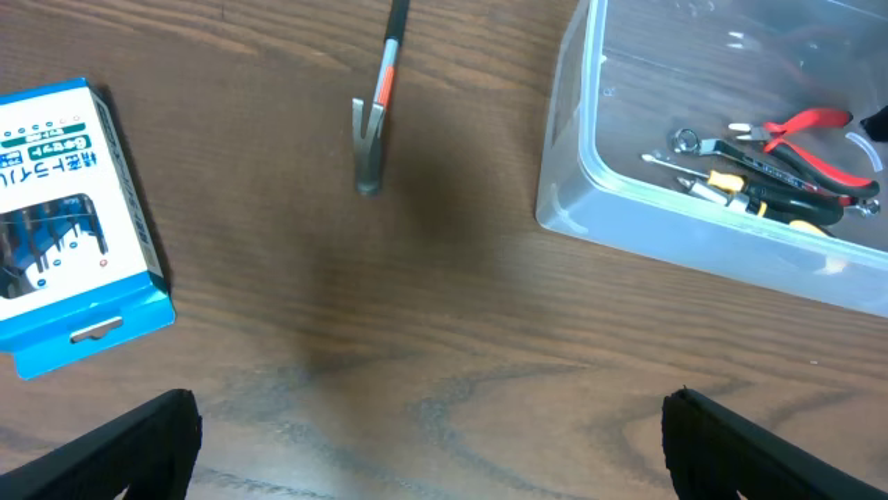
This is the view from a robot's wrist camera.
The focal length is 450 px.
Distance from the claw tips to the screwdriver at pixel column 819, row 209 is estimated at 35 cm.
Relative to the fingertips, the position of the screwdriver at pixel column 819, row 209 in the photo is higher.
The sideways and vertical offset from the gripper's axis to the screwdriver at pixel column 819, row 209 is 26 cm to the right and 4 cm down.
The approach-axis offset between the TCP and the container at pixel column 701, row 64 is 32 cm.
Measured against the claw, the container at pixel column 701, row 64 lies right.
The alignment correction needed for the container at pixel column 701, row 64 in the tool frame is 20 cm to the right and 5 cm up.
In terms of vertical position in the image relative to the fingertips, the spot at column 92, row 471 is further down.
